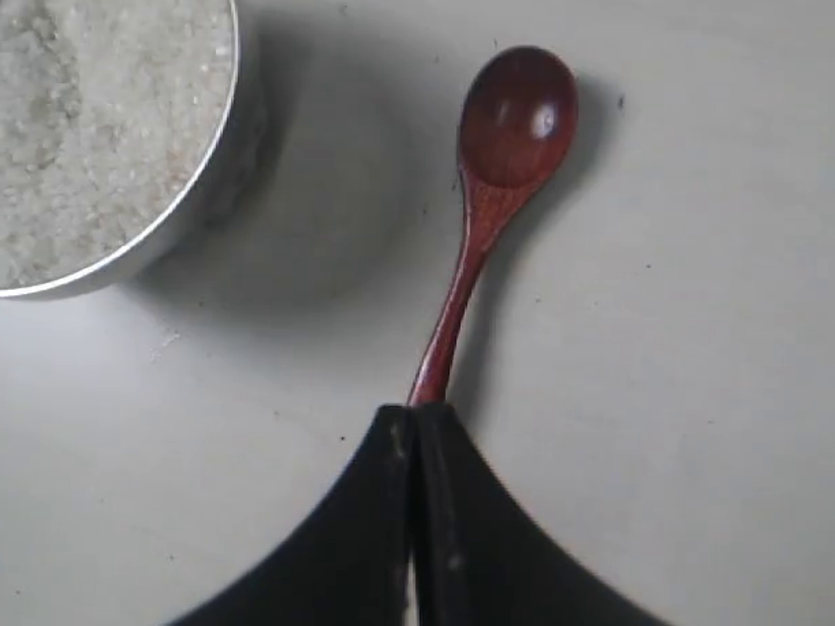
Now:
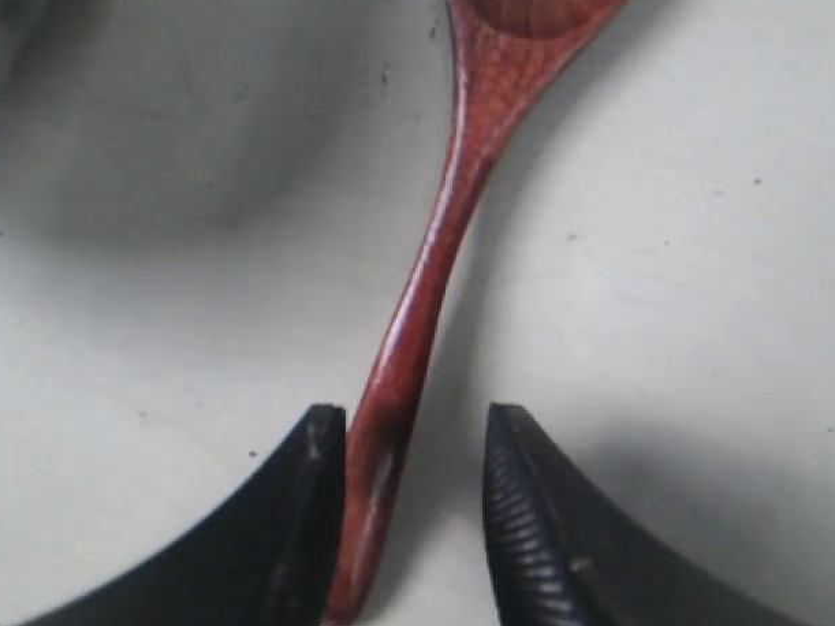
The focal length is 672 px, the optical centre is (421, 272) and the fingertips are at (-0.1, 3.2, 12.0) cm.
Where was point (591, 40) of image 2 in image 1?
[539, 188]
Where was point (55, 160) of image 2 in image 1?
[247, 261]
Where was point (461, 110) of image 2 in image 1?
[468, 227]
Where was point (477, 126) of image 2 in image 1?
[477, 236]
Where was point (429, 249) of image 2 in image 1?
[450, 305]
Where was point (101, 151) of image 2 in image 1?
[273, 255]
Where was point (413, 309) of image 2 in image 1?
[440, 341]
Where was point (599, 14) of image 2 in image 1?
[542, 175]
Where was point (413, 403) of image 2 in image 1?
[440, 399]
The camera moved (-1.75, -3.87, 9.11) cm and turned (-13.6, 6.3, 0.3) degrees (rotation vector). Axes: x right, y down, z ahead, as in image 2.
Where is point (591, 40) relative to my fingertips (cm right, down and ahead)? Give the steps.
Match in image 1: (539, 188)
Lens distortion: small
Corrected for the turn = (539, 188) rotated by (13.6, -6.3, -0.3) degrees = (468, 19)
Shift in x = 468 − 591 = -123 px
Pixels from centre = 468 − 421 = 47 px
Depth = (focal length × move right − pixels from centre × move ahead) ÷ shift = (672 × (-1.75) − 47 × 9.11) ÷ (-123) = (-1176 − 428.17) ÷ (-123) = -1604.17 ÷ (-123) = 13.0 cm
Right of the camera = (x − centre x) × depth ÷ focal length = (591 − 421) × 13.0 ÷ 672 = 3.3 cm
Down from the camera = (y − centre y) × depth ÷ focal length = (40 − 272) × 13.0 ÷ 672 = -4.5 cm
Offset = (right, down, depth) − fingertips = (3.3, -4.5, 13.0) − (-0.1, 3.2, 12.0) = (3.4, -7.7, 1.0) cm
Between the fingers? no
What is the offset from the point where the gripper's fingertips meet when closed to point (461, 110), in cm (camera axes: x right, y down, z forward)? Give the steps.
Match in image 1: (468, 227)
Lens distortion: small
Corrected for the turn = (468, 227) rotated by (13.6, -6.3, -0.3) degrees = (393, 61)
Shift in x = 393 − 461 = -68 px
Pixels from centre = 393 − 421 = -28 px
Depth = (focal length × move right − pixels from centre × move ahead) ÷ shift = (672 × (-1.75) − (-28) × 9.11) ÷ (-68) = (-1176 − (-255.08)) ÷ (-68) = -920.92 ÷ (-68) = 13.5 cm
Right of the camera = (x − centre x) × depth ÷ focal length = (461 − 421) × 13.5 ÷ 672 = 0.8 cm
Down from the camera = (y − centre y) × depth ÷ focal length = (110 − 272) × 13.5 ÷ 672 = -3.3 cm
Offset = (right, down, depth) − fingertips = (0.8, -3.3, 13.5) − (-0.1, 3.2, 12.0) = (0.9, -6.5, 1.5) cm
Between the fingers? no
